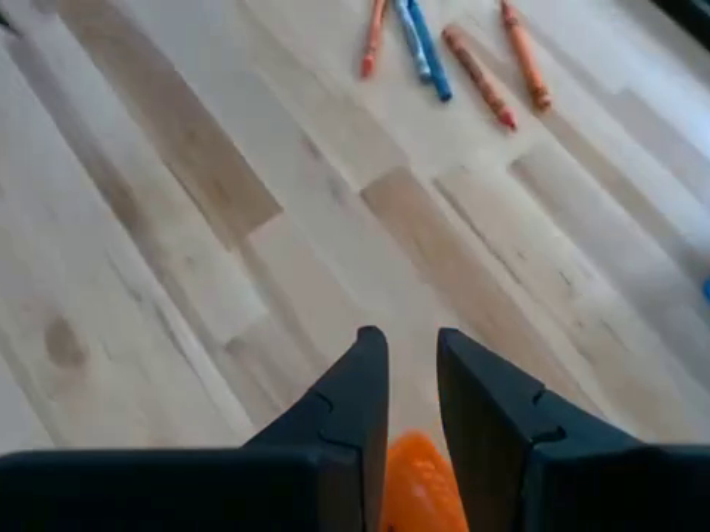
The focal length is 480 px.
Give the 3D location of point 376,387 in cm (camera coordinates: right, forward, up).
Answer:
(0.3, 7.5, -1.9)

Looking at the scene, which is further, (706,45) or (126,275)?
(706,45)

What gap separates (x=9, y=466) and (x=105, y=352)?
282 millimetres

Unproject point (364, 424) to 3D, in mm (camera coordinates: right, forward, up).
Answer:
(1, 63, -21)

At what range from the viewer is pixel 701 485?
33 mm

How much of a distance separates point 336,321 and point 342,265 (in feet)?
0.116

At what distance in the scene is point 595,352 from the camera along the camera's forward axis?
0.925ft

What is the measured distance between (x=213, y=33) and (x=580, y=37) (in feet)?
0.879

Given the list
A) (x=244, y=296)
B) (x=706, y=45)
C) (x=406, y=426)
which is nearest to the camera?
(x=406, y=426)

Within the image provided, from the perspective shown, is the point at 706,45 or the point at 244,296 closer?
the point at 244,296

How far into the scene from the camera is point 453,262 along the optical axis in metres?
0.299

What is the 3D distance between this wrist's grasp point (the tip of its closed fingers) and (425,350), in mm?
180

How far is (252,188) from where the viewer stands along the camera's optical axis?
0.314 m

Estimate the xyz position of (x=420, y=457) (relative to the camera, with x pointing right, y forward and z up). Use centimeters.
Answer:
(3.0, 21.7, -8.8)

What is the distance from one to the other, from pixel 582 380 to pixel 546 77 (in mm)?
210

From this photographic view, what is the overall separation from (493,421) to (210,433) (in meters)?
0.239

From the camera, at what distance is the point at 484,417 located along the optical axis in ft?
0.239

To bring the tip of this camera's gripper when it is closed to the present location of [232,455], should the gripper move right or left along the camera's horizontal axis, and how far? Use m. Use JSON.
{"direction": "left", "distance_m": 0.024}

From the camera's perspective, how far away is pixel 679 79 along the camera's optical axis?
1.093ft

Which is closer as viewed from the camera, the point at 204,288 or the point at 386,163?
the point at 204,288

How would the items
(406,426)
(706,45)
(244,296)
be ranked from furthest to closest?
1. (706,45)
2. (244,296)
3. (406,426)

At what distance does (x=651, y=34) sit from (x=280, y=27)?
10.80 inches

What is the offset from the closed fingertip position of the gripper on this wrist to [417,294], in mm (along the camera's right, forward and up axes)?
(24, 185, 1)

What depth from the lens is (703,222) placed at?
304 millimetres

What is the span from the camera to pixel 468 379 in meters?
0.080

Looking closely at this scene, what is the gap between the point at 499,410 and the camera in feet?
0.220

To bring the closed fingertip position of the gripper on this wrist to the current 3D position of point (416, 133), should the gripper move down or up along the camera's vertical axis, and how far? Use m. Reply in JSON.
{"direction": "up", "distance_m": 0.108}
